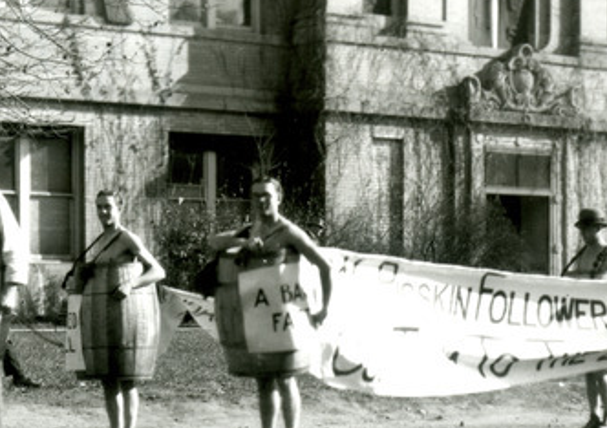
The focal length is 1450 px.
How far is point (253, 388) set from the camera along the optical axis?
565 inches

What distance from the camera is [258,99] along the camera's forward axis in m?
26.9

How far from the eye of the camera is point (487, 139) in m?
28.2

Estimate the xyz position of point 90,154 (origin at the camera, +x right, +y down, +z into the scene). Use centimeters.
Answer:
(-370, -103, 2521)

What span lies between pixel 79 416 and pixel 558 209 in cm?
1733

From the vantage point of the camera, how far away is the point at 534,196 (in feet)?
94.6

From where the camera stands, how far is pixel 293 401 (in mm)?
10364

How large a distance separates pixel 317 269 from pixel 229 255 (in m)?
0.74

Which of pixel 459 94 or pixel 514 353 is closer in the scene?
pixel 514 353

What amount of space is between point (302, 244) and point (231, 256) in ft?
1.80

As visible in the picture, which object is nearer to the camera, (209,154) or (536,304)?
(536,304)

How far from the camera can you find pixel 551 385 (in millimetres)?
15893

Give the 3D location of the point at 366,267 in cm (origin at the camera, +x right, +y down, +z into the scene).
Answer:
(52, 45, 1200)

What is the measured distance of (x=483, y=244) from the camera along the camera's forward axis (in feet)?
87.4

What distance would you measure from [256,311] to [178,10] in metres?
16.7

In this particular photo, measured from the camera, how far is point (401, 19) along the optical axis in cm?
2778

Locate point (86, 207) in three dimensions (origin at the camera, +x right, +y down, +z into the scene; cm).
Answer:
(-380, -11, 2543)

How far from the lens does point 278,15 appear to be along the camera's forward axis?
27.5m

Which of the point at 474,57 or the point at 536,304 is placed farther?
the point at 474,57

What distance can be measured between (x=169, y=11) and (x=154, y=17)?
28 cm

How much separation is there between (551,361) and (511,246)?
14731mm
